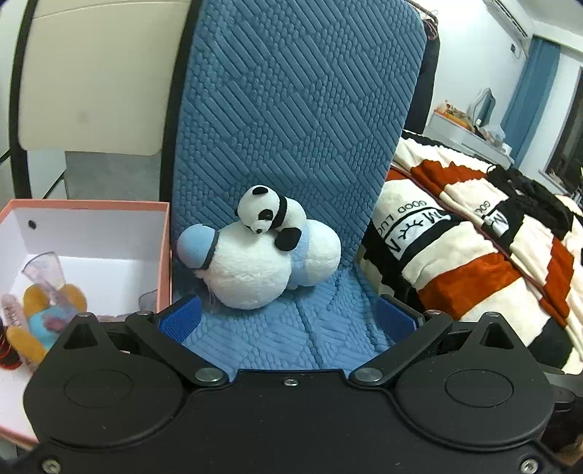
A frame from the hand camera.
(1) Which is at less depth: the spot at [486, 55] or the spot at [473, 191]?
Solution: the spot at [473, 191]
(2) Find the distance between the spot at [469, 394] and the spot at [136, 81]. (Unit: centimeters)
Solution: approx. 45.2cm
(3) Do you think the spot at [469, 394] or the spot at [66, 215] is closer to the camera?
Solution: the spot at [469, 394]
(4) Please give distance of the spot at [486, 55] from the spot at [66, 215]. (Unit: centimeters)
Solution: approx. 319.1cm
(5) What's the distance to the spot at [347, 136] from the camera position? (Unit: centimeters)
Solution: approx. 41.9cm
